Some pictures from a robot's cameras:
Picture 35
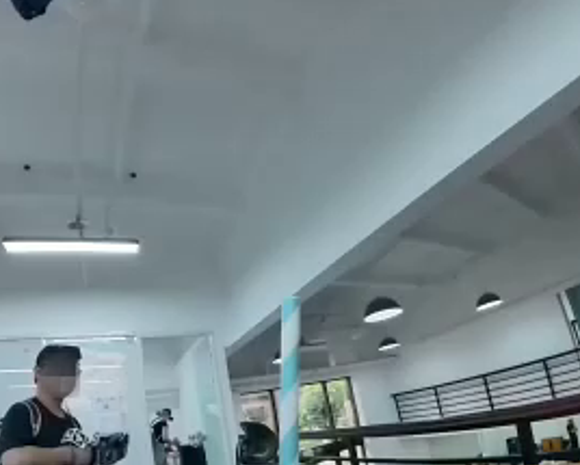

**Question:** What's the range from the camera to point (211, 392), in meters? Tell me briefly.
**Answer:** Its depth is about 3.97 m.

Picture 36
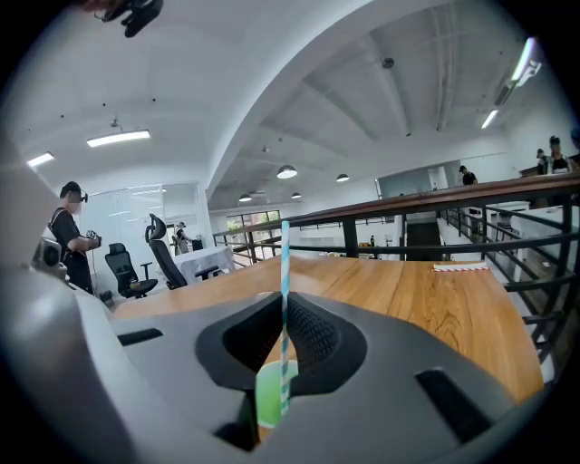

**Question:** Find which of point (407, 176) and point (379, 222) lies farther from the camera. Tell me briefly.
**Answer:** point (379, 222)

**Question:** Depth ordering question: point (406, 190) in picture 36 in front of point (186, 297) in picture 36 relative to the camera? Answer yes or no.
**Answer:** no

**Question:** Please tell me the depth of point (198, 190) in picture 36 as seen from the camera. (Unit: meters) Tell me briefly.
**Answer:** Point (198, 190) in picture 36 sits about 3.09 m away.

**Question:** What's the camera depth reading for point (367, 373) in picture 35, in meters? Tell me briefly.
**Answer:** 7.66 m or so.

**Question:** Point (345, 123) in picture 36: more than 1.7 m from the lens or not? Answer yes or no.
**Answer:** yes

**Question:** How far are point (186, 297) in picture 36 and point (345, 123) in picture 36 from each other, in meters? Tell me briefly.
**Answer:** It's about 5.30 m.

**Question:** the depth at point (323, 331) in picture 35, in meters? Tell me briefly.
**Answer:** Point (323, 331) in picture 35 sits about 7.20 m away.

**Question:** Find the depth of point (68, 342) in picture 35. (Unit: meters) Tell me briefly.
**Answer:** About 3.27 m.

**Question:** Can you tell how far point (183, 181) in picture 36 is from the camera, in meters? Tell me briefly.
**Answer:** Somewhere near 2.83 m.

